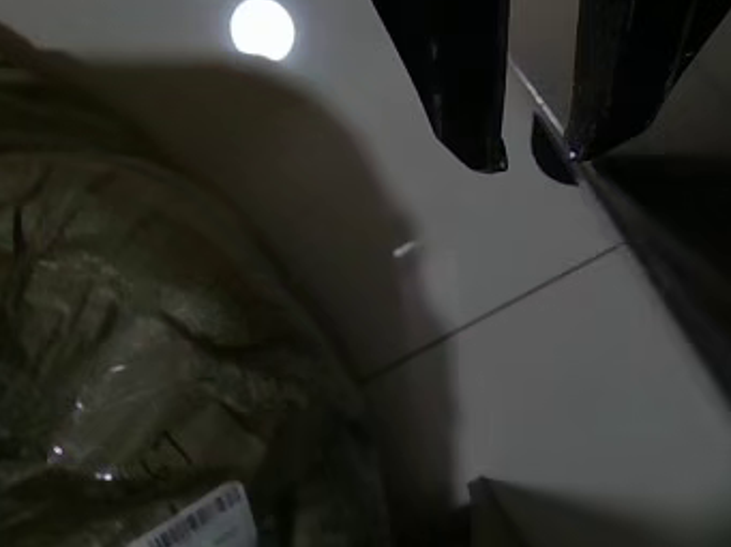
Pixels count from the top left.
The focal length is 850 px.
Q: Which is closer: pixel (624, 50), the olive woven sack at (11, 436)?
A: Pixel (624, 50)
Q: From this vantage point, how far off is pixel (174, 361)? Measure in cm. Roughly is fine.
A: 47 cm
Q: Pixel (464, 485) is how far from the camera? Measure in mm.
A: 878 mm
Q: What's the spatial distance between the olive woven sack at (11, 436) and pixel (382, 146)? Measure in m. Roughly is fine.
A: 0.41 m
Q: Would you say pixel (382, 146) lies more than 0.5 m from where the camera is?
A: Yes
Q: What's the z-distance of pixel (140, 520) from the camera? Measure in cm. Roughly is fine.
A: 44 cm
